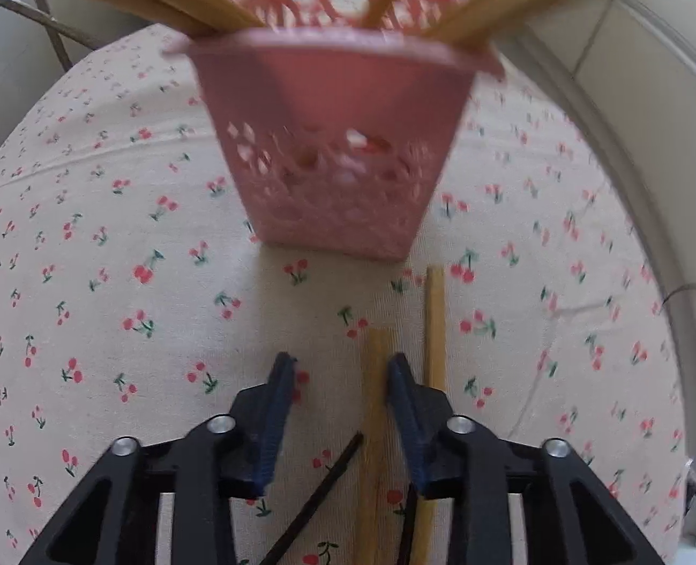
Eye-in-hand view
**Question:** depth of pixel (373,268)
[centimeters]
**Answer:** 14.6 centimeters.

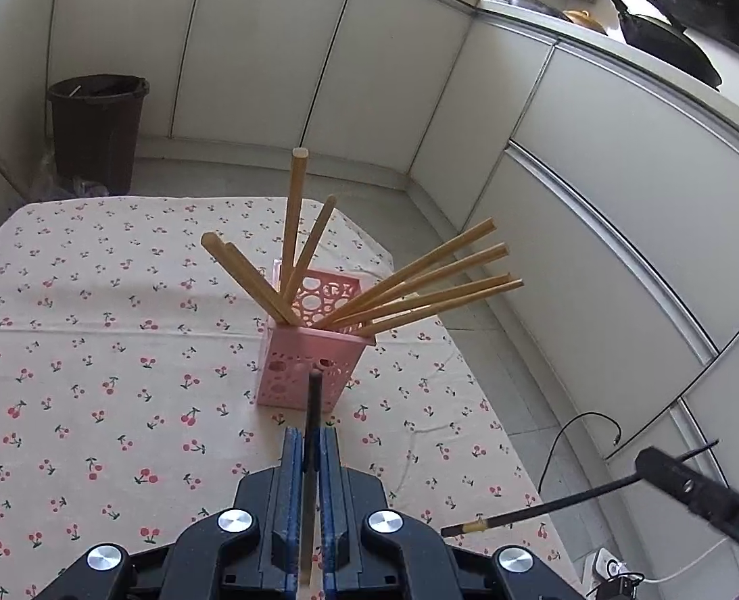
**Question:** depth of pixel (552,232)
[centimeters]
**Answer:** 89.4 centimeters.

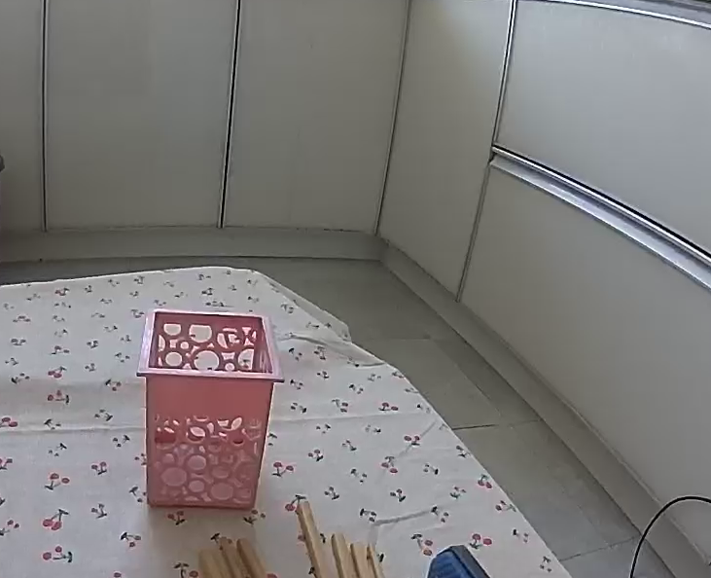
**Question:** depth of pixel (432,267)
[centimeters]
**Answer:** 132.8 centimeters.

